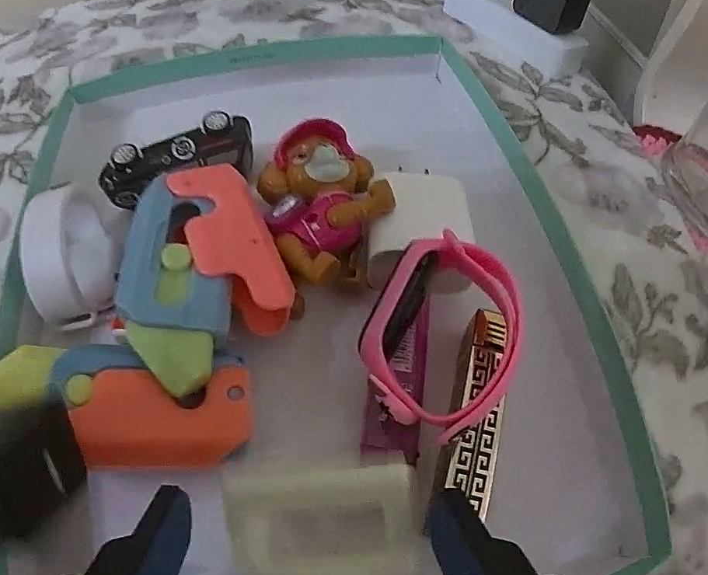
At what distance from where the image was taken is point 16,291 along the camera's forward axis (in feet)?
0.540

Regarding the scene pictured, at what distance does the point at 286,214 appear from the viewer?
0.588 ft

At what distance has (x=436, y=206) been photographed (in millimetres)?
188

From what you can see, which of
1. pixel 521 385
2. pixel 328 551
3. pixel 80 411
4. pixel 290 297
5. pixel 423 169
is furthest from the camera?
pixel 423 169

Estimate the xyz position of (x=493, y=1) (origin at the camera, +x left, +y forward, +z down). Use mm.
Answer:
(-112, 316, -227)

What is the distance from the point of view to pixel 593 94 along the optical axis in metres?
0.309

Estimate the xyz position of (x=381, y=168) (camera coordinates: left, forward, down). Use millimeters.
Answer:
(-14, 236, -60)

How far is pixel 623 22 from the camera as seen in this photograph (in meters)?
0.367

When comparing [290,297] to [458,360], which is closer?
[290,297]

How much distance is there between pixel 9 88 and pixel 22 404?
1.066 ft

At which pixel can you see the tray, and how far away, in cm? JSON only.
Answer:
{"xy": [531, 222], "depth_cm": 21.2}

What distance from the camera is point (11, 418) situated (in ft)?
0.361

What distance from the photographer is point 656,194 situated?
255 mm

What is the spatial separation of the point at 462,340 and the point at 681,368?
0.117m

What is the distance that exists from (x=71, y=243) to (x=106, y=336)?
0.042 metres

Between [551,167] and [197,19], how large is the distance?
29.1 cm

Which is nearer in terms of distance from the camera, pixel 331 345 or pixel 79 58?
pixel 331 345

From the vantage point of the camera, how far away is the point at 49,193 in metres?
0.167
